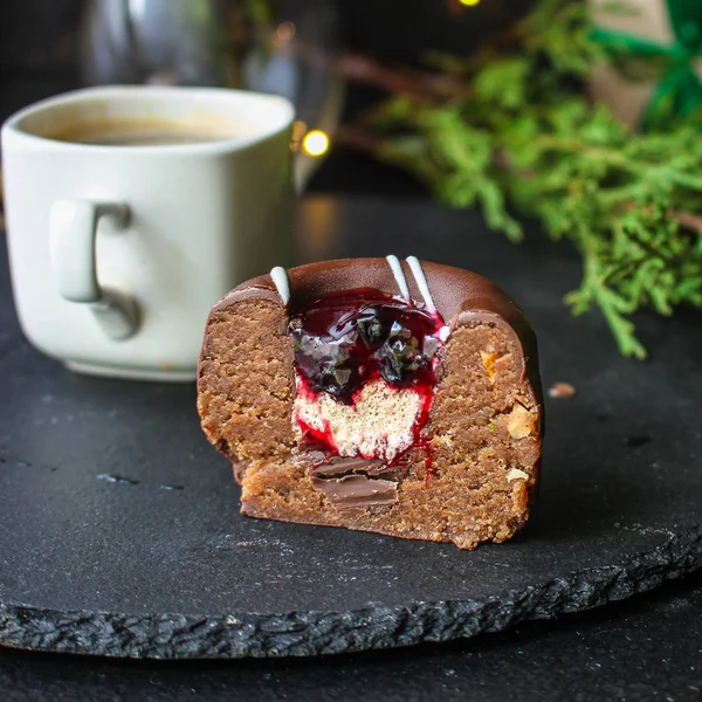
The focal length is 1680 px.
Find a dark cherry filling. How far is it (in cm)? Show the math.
Location: (364, 343)
Endpoints: (294, 343), (439, 343)
Span in the image = 439 - 294 = 145 px
Actual span ≈ 2.6 cm
Depth = focal length * actual span / span in the image = 1680 * 2.6 / 145 = 30.1 cm
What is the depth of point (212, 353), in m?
0.303
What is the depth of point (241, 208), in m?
0.343
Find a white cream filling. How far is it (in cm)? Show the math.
Location: (364, 419)
Endpoints: (293, 413), (414, 424)
Span in the image = sqrt((414 - 293)^2 + (424 - 413)^2) = 121 px
Actual span ≈ 2.2 cm
Depth = focal length * actual span / span in the image = 1680 * 2.2 / 121 = 30.5 cm
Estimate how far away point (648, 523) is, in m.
0.305
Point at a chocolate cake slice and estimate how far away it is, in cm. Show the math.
Location: (376, 399)
Endpoints: (202, 352), (539, 441)
Span in the image = sqrt((539 - 202)^2 + (441 - 352)^2) = 349 px
Actual span ≈ 6.2 cm
Depth = focal length * actual span / span in the image = 1680 * 6.2 / 349 = 29.8 cm
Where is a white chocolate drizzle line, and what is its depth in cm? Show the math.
Location: (421, 282)
Endpoints: (411, 256), (433, 312)
Span in the image = sqrt((433 - 411)^2 + (312 - 256)^2) = 60 px
Actual span ≈ 1.1 cm
Depth = focal length * actual span / span in the image = 1680 * 1.1 / 60 = 30.8 cm
